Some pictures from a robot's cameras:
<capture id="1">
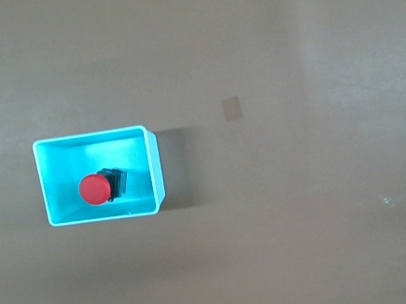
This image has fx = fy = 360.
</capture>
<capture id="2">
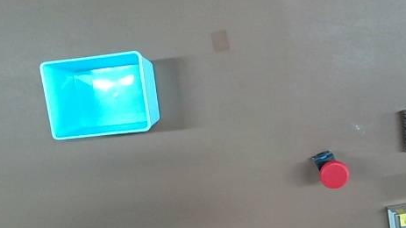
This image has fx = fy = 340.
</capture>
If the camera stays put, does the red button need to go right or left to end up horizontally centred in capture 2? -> Left
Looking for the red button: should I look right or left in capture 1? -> Left
